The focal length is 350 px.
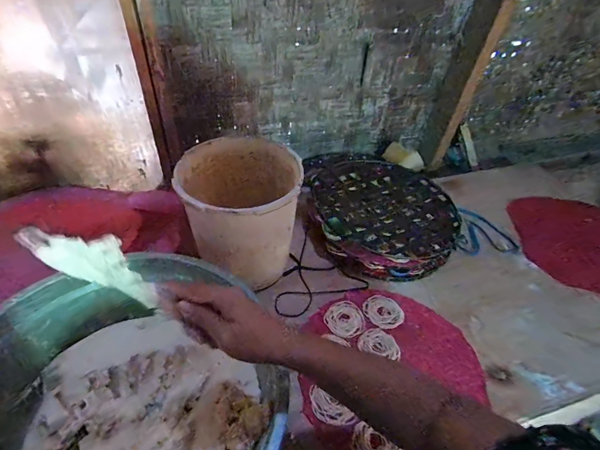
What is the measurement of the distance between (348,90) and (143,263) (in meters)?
0.78

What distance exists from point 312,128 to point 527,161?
716mm

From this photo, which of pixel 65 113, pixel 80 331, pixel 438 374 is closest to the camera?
pixel 80 331

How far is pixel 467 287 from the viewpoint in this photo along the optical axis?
30.90 inches

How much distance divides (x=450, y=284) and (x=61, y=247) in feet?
2.43

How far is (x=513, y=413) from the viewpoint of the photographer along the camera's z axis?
0.60 meters

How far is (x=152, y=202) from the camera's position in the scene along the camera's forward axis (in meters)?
0.82

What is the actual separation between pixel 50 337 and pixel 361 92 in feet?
3.21

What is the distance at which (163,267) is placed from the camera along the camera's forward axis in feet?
1.89

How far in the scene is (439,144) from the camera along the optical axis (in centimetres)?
121.3

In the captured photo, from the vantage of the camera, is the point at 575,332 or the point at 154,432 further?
the point at 575,332

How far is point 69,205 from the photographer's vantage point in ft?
2.61

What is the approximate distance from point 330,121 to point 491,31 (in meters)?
0.50

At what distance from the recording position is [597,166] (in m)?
0.92

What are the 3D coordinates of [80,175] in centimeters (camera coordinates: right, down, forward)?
(-58.3, -13.1, 90.7)

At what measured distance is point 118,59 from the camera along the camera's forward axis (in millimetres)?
751

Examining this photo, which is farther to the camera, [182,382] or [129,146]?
[129,146]

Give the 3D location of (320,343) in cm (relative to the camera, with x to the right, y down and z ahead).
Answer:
(3.9, 23.0, 67.2)

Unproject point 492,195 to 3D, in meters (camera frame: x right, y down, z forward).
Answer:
(0.608, -0.094, 1.117)

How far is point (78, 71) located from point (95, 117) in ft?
0.36

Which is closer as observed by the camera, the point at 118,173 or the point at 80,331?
the point at 80,331

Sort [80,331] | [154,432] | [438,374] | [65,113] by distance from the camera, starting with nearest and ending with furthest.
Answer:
1. [154,432]
2. [80,331]
3. [438,374]
4. [65,113]

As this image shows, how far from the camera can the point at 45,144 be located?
83.6 cm
